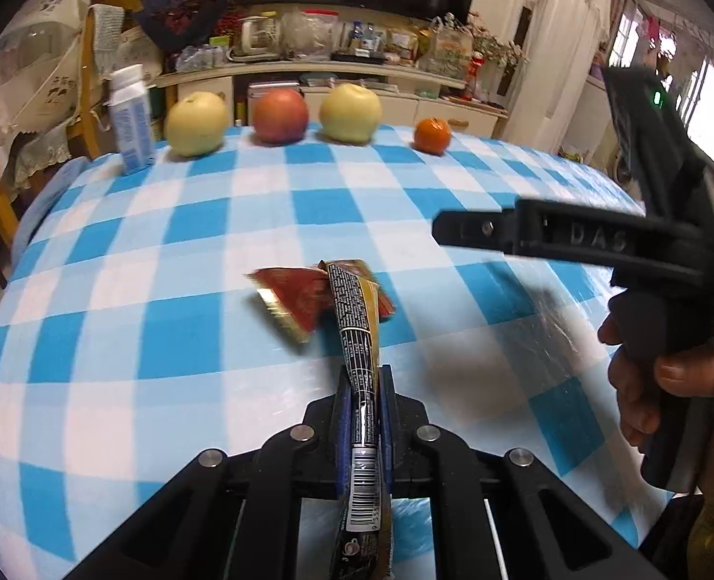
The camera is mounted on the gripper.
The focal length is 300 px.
measured depth of the red wrapper at (292,298): 0.154 m
the black-and-gold wrapper at (361,352) vs the blue-checked tablecloth at (175,274) closest: The black-and-gold wrapper
pixel (361,74) z-depth: 1.133 m
the red wrapper at (292,298) to the blue-checked tablecloth at (175,274) dist: 0.098 m
distant one of pixel (183,104), pixel (527,252): Pixel (183,104)
distance from camera to pixel (435,81): 1.182 m
pixel (145,301) z-depth: 0.162 m
